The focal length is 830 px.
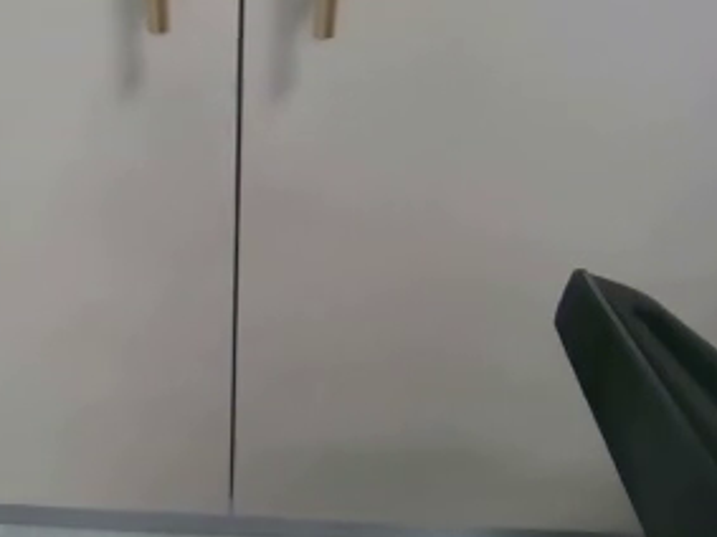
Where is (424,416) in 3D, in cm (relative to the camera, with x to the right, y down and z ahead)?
(4.4, 10.7, 60.7)

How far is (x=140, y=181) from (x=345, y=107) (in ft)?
0.389

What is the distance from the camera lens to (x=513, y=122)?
46.2 centimetres

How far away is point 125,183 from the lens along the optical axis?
45.5 centimetres

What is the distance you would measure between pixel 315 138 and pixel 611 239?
19.0cm

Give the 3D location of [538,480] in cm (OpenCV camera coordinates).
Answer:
(13.6, 16.5, 66.7)

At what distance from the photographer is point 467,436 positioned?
0.626m

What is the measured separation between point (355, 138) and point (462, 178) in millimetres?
66

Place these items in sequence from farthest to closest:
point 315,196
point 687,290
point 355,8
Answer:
point 687,290, point 315,196, point 355,8

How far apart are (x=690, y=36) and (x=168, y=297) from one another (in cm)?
31.0

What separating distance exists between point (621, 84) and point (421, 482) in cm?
33.7

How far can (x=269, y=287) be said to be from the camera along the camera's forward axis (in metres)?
0.514

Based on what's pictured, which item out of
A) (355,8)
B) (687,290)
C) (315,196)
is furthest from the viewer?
(687,290)

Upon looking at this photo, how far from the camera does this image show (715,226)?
1.727 feet

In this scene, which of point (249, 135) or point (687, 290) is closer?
point (249, 135)

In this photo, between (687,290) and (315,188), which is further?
(687,290)

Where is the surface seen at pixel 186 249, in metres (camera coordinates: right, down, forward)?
(-0.104, -0.012, 0.487)

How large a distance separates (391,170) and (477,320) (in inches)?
5.16

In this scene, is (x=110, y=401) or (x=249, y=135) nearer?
(x=249, y=135)

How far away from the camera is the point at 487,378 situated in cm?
58.8

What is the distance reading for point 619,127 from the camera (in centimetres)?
47.4

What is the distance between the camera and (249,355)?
54.8 centimetres

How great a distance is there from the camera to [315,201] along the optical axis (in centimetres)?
47.9
